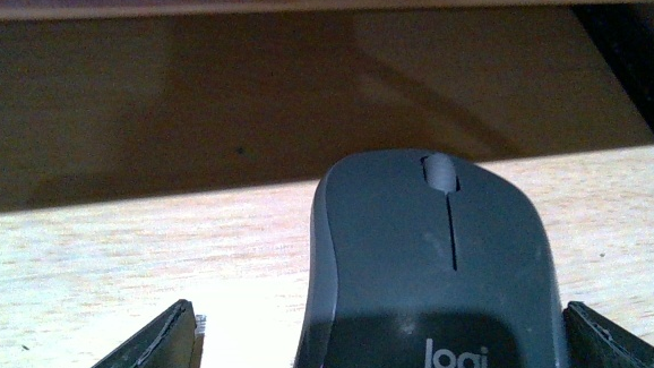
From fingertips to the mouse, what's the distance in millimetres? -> 16
